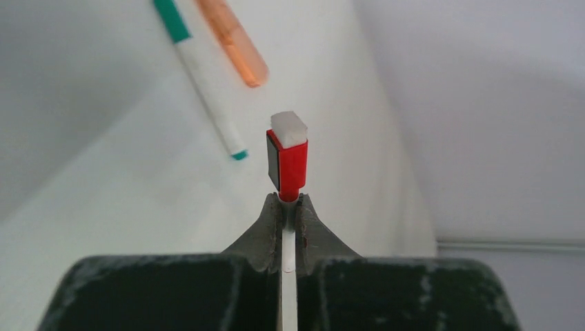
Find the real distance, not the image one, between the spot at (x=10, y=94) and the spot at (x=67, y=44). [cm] 3.7
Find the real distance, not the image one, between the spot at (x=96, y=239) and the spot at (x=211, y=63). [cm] 14.4
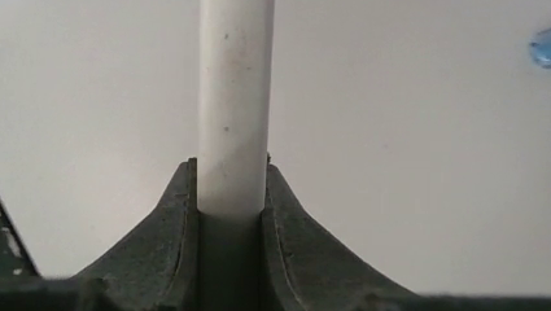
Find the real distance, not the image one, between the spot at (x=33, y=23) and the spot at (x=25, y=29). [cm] 0.8
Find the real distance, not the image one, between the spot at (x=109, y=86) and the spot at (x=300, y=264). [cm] 33.1
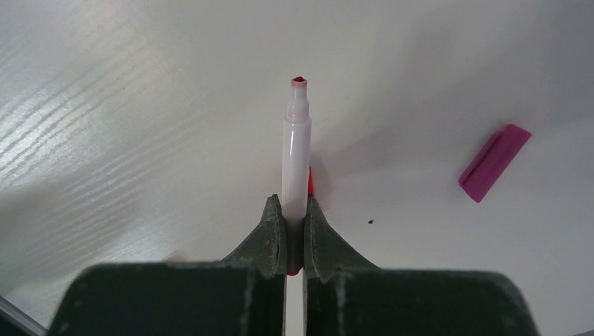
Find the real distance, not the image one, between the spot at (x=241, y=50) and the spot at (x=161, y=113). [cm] 5.1
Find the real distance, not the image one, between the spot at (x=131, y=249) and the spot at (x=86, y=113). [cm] 8.8
